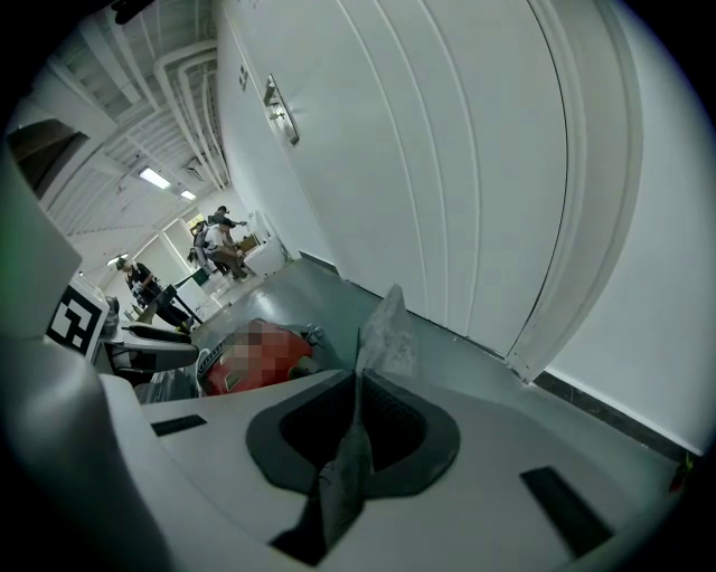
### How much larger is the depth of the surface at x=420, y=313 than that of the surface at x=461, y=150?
The surface at x=420, y=313 is 444 millimeters farther back.

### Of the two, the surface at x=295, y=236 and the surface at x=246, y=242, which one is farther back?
It's the surface at x=246, y=242.

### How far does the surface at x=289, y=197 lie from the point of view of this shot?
Somewhere near 1006 millimeters.

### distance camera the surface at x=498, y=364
Roughly 430 millimeters from the viewpoint.

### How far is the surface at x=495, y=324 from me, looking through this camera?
The camera is 405 millimeters from the surface at x=495, y=324.

